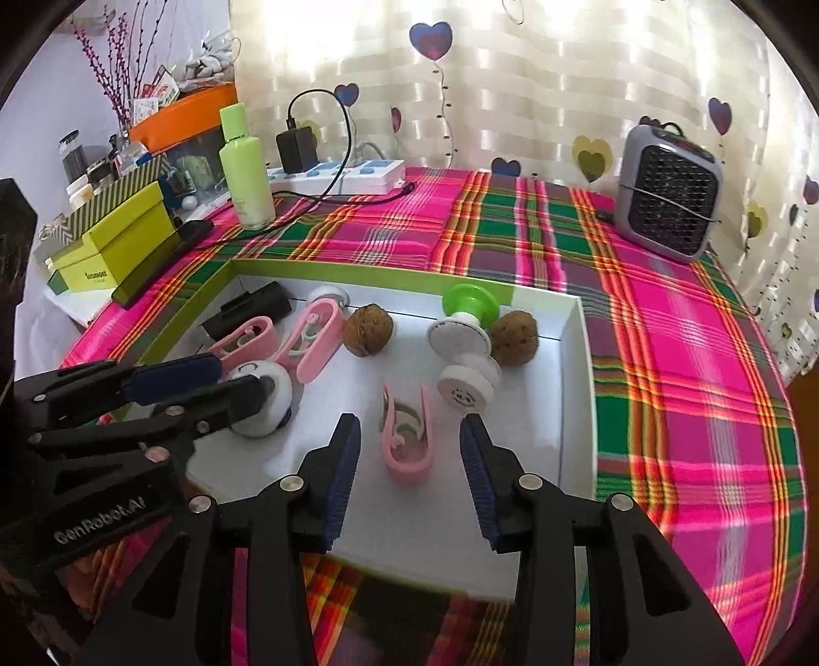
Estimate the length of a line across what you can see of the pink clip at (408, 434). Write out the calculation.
True span ~ 2.1 cm
Edge pixels: (382, 434), (430, 434)
Apparent span = 430 - 382 = 48 px
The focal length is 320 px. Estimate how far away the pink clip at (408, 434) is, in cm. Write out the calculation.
Depth = focal length * true span / apparent span = 320 * 2.1 / 48 = 14.0 cm
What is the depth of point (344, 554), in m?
0.109
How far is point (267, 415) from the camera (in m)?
0.142
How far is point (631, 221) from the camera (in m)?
0.240
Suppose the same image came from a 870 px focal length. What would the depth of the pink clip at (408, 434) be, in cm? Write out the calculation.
Depth = focal length * true span / apparent span = 870 * 2.1 / 48 = 38.1 cm
